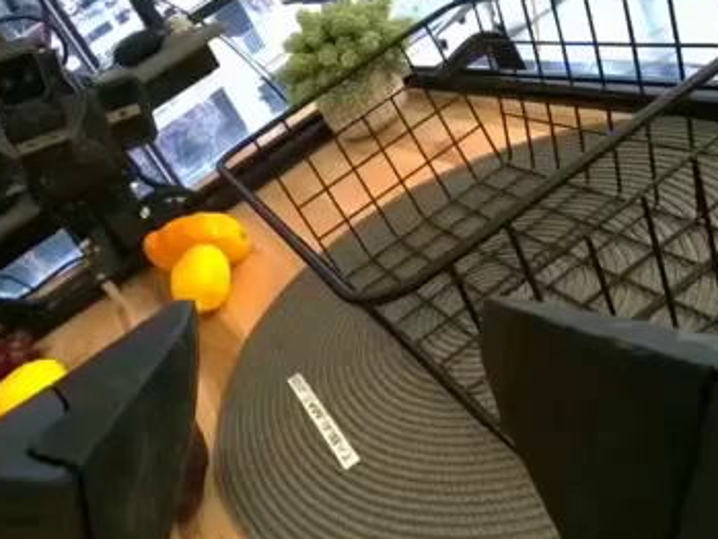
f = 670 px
How far must you still advance to be level with the black basket near (x=564, y=175)? Reply in plain English. The black basket near (x=564, y=175) is 13.3 cm ahead.
Align with the black basket near (x=564, y=175): left or right? Reply in plain English. Easy: right.
